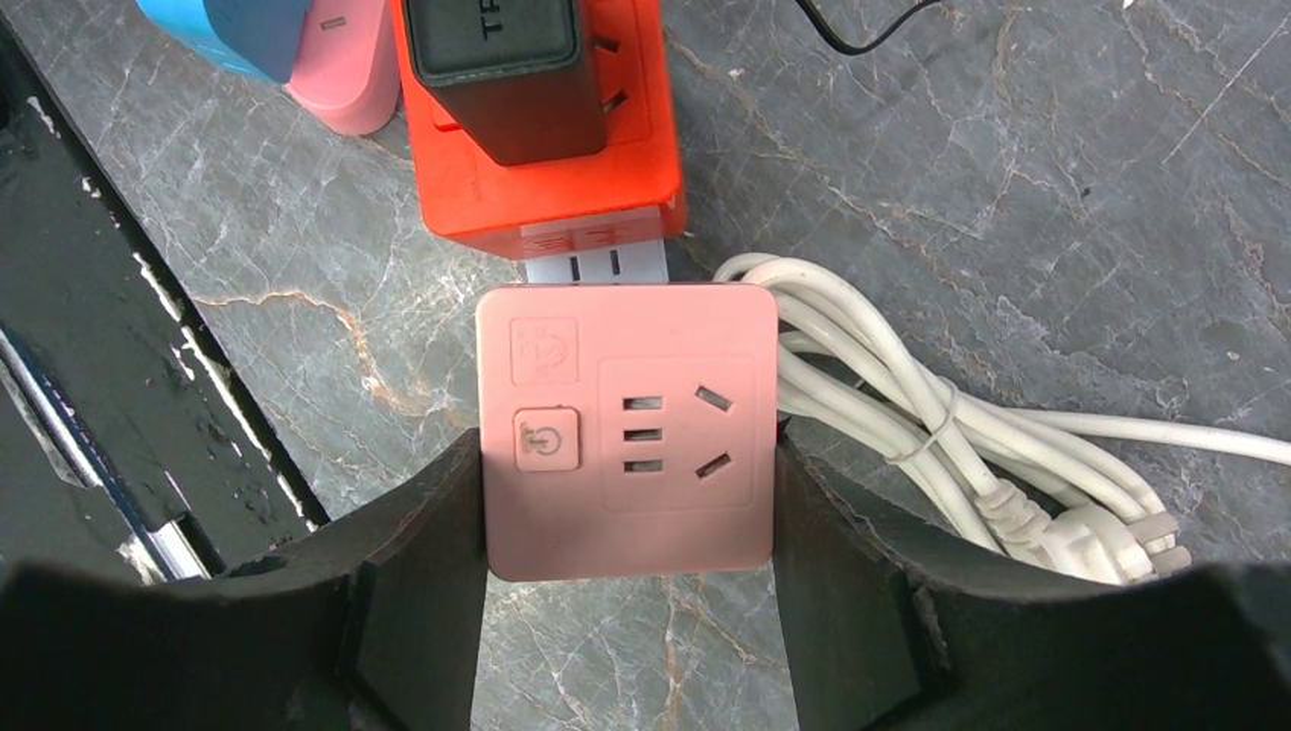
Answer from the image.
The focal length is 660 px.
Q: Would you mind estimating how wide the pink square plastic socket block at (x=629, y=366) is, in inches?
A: about 2.3 inches
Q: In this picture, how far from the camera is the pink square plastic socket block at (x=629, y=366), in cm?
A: about 12.7 centimeters
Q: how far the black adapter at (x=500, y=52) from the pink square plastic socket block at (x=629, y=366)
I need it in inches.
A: about 2.3 inches
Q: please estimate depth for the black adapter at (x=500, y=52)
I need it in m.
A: about 0.096 meters
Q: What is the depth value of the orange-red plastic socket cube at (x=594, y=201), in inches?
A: about 5.7 inches
